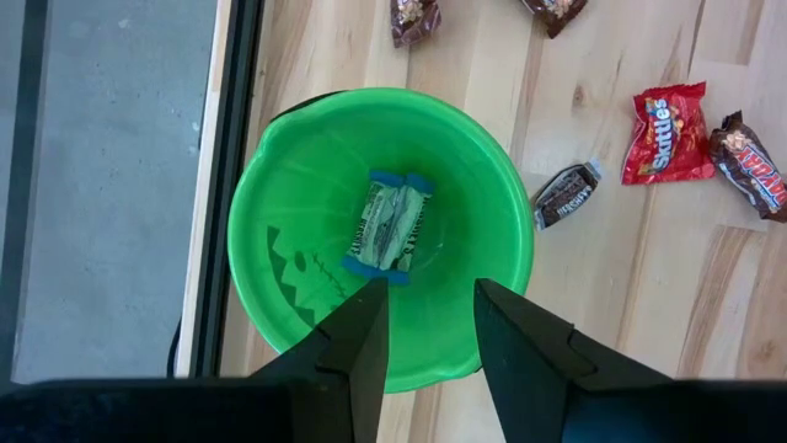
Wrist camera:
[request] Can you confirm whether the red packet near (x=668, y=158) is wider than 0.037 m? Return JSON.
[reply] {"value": true}
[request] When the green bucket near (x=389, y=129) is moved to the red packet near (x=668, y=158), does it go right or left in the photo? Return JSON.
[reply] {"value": "right"}
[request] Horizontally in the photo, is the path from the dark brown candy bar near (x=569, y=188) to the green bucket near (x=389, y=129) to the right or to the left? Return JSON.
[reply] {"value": "left"}
